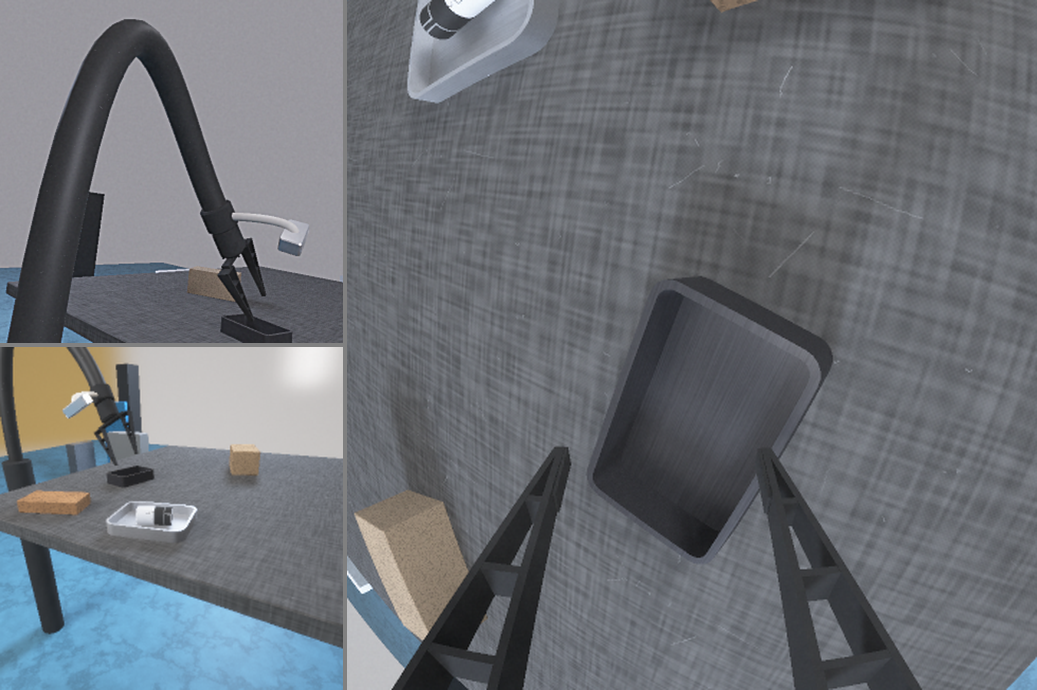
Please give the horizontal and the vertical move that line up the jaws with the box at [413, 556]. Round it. 22cm to the left and 21cm down to line up with the box at [413, 556].
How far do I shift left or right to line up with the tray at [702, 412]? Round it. 2cm to the right.
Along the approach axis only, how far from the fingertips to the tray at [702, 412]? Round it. That'd be 5cm.
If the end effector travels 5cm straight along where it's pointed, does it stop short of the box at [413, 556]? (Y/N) Y.
